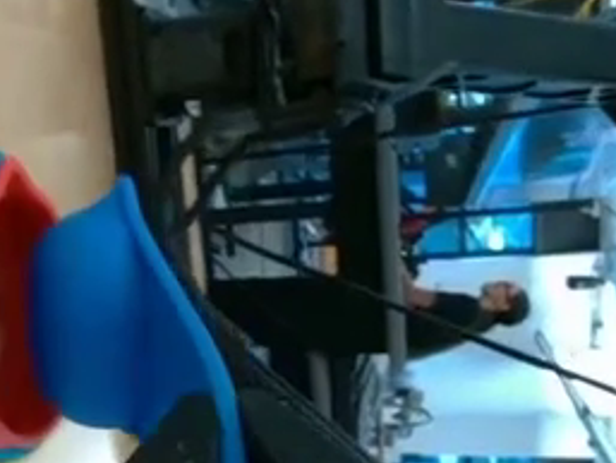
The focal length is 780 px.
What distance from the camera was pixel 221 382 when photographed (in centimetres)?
10.4

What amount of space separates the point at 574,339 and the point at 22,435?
16.226ft

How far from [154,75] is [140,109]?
2.2 cm

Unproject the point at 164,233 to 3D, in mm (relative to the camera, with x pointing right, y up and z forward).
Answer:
(-85, -1, 449)

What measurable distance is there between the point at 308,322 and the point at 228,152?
1.305 feet

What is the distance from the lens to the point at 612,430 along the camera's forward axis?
459.2cm

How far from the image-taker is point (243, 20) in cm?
44.1

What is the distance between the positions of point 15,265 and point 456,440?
4.779 meters

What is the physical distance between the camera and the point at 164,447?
0.268ft

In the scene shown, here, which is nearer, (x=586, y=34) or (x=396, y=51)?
(x=396, y=51)

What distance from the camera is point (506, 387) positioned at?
470.2cm

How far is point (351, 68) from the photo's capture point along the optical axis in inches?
16.32

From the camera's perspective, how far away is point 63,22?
1.228 feet

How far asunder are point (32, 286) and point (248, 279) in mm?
718

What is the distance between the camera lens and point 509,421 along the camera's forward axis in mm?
4672

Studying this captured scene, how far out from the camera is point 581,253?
4857 mm

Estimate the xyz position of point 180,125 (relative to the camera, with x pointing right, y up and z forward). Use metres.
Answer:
(-0.080, 0.066, 0.486)

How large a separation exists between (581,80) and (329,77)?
170 mm

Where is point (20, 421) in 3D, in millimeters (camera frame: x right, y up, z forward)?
(-55, -36, 139)
